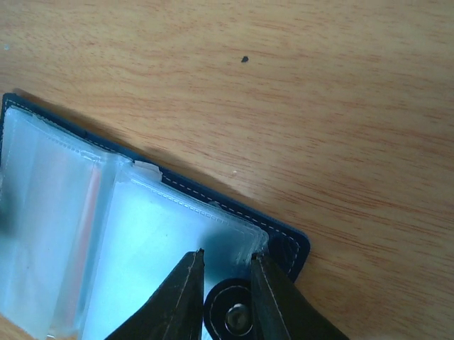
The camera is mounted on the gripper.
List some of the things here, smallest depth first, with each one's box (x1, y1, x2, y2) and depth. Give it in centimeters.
- black round object: [204, 278, 253, 340], 9.2 cm
- blue wallet: [0, 94, 310, 340], 11.9 cm

